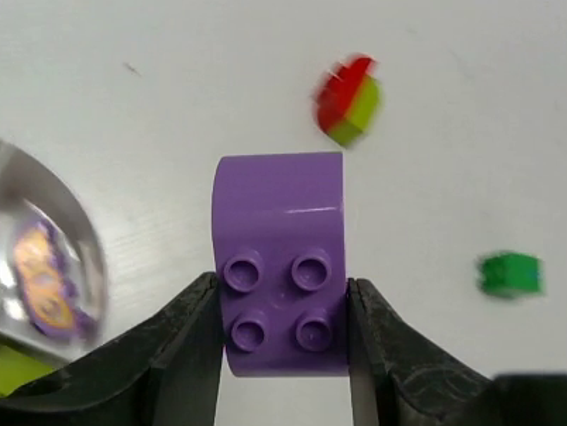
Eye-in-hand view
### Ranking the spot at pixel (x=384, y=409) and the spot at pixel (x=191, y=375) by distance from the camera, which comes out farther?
The spot at pixel (x=191, y=375).

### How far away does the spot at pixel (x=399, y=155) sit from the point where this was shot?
~46.4 centimeters.

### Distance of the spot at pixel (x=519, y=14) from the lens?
~58.3 centimeters.

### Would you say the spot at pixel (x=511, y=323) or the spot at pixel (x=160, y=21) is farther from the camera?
The spot at pixel (x=511, y=323).

